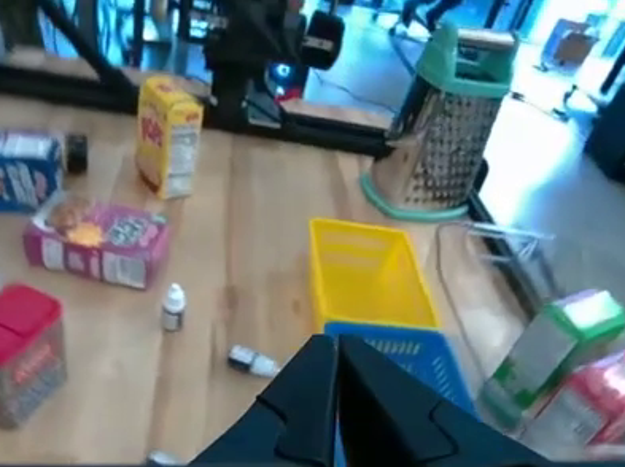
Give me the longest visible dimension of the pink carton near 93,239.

126 mm.

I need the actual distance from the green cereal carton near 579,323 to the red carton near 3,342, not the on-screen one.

414 mm.

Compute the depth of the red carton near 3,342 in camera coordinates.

328 mm.

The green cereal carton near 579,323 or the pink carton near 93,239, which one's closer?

The green cereal carton.

